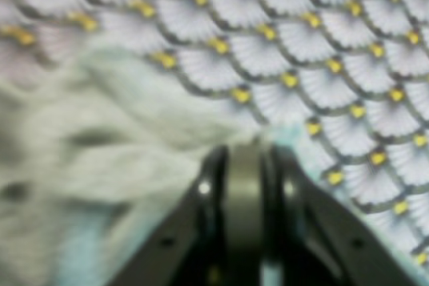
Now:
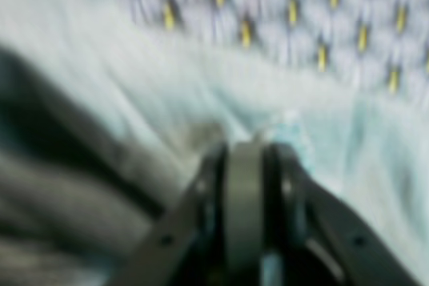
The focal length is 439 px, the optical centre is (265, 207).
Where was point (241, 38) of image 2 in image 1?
hidden
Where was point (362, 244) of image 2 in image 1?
on the gripper
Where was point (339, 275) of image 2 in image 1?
on the gripper
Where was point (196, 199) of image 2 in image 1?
on the gripper
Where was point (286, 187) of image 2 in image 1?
on the gripper
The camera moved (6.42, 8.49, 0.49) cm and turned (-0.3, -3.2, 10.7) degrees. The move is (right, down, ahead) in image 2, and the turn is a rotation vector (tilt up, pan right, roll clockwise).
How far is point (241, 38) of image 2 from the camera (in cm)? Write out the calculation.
In image 1: hidden, so can't triangulate
Depth ≈ 20.4 cm
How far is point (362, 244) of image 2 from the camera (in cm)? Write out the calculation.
In image 1: it moves with the camera, so can't triangulate
Depth ≈ 8.4 cm
